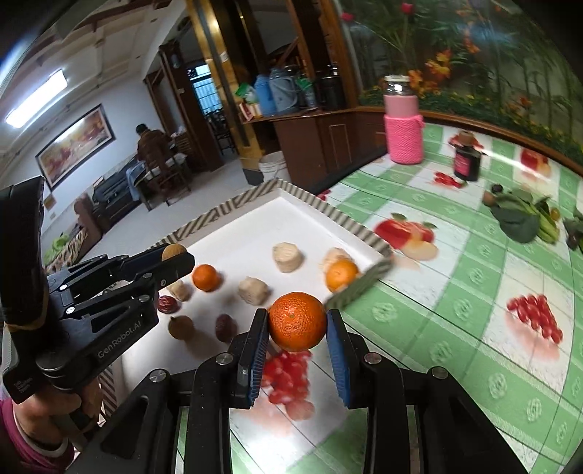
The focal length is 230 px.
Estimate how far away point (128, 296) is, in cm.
11.0
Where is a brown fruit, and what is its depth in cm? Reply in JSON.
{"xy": [181, 326], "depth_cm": 19.7}
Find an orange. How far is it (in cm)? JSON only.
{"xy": [297, 321], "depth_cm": 10.7}
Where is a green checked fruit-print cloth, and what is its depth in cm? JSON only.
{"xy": [474, 277], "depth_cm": 18.4}
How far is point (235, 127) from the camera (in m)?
1.916
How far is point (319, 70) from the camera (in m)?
1.097
